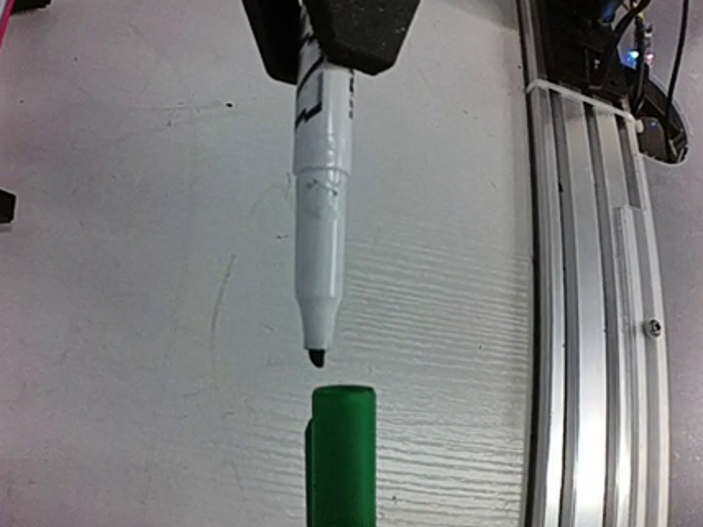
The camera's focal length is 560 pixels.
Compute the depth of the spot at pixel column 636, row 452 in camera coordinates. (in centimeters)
27.8 cm.
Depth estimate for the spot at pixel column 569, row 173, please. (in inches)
13.6 in.
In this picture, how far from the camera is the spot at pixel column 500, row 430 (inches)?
10.8 in.
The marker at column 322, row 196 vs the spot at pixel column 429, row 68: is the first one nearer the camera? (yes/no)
Yes.
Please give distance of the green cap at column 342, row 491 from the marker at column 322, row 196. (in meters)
0.048 m.
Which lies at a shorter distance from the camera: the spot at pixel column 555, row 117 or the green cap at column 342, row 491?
The green cap at column 342, row 491.
